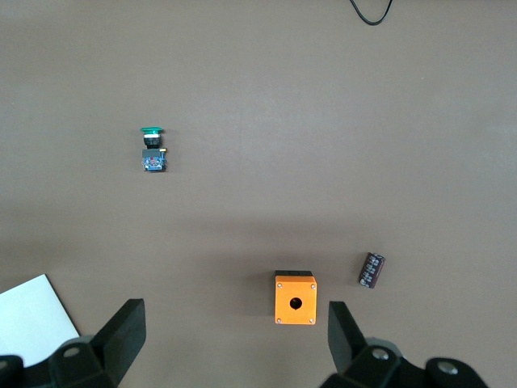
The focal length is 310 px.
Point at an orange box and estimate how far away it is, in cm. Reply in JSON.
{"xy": [295, 286], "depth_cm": 55.1}
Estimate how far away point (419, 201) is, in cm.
59.1
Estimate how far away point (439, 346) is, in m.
0.621
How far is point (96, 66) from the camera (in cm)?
57.7
